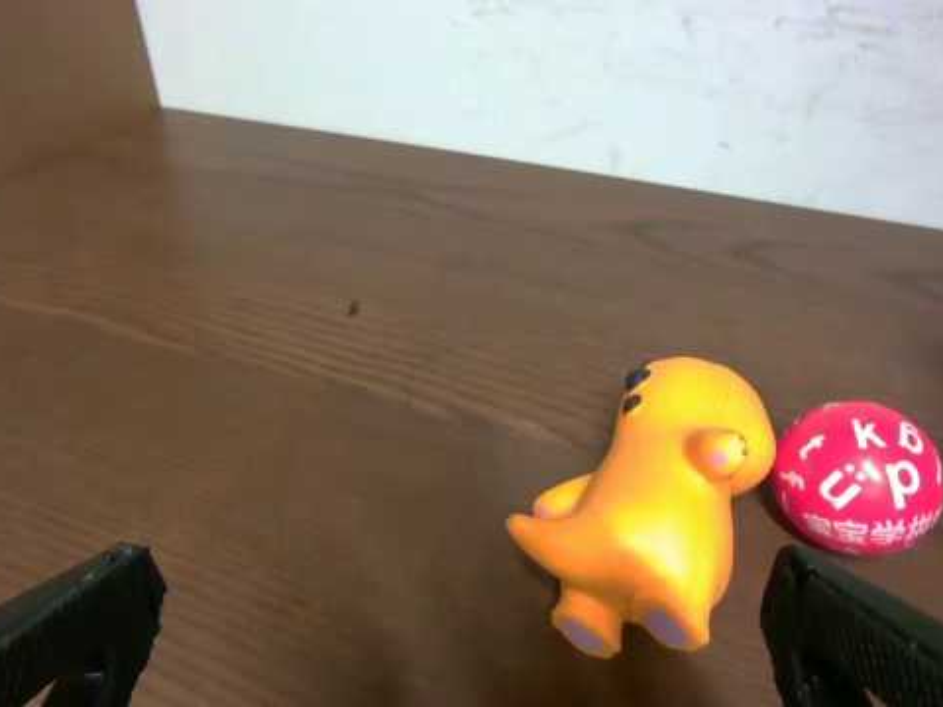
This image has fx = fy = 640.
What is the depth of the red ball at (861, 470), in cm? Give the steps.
Actual span ≈ 6.1 cm
Opposite edges: (842, 551), (878, 404)
Span in the image = √((878 − 842)² + (551 − 404)²) = 151 px
Depth = focal length × actual span ÷ span in the image = 640 × 6.1 ÷ 151 = 25.9 cm
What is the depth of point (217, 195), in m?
0.532
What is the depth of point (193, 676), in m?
0.228
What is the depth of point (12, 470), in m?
0.297
